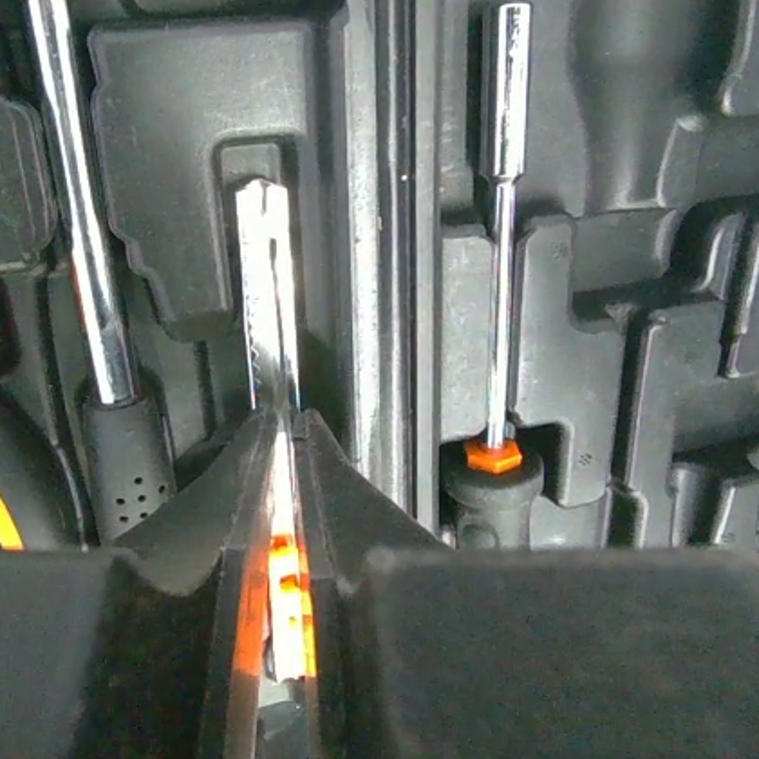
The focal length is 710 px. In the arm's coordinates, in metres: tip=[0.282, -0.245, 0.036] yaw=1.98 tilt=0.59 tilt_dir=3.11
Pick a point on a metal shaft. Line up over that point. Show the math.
Metal shaft: pixel (111, 362)
Spot straight below the gripper: (280, 419)
Error right in the picture ~ -0.034 m
Error up in the picture ~ 0.017 m
Picture right, in the arm's axes = (cos(yaw), sin(yaw)) = (cos(1.98), sin(1.98)) = (-0.398, 0.917)
Picture up, in the arm's axes = (-sin(yaw), cos(yaw)) = (-0.917, -0.398)
Move = error right * picture right + error up * picture up = -0.034 * (-0.398, 0.917) + 0.017 * (-0.917, -0.398) = (-0.002, -0.038) m
Target = tip + move = (0.282, -0.245) + (-0.002, -0.038) = (0.280, -0.283) m
Length of the move = sqrt((-0.002)**2 + (-0.038)**2) = 0.038 m
Already lined up (within 0.02 m)? 0.038 >= 0.02, so no
